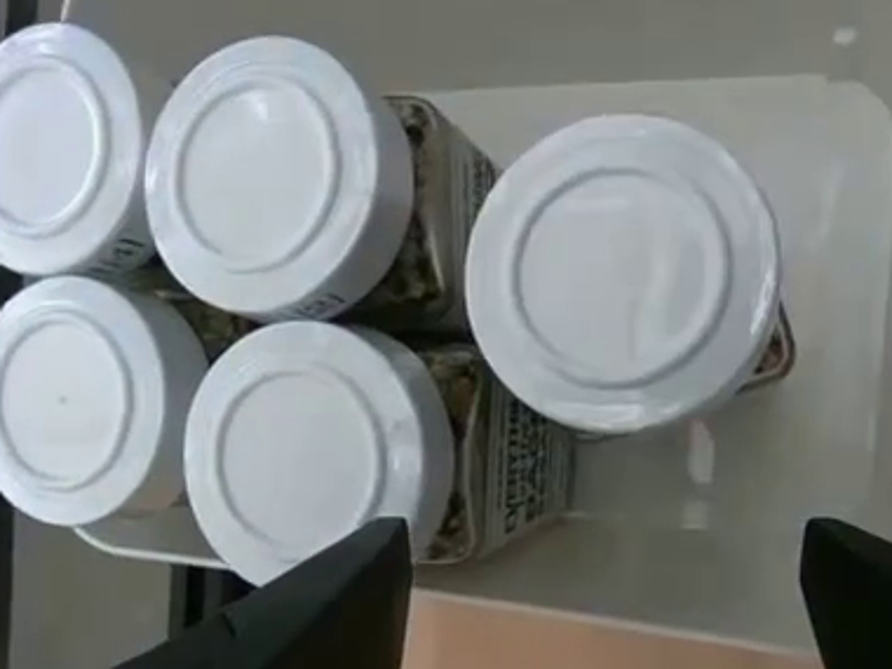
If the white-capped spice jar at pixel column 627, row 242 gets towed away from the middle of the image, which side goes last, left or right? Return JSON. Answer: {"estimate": "left"}
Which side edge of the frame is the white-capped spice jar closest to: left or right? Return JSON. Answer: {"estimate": "right"}
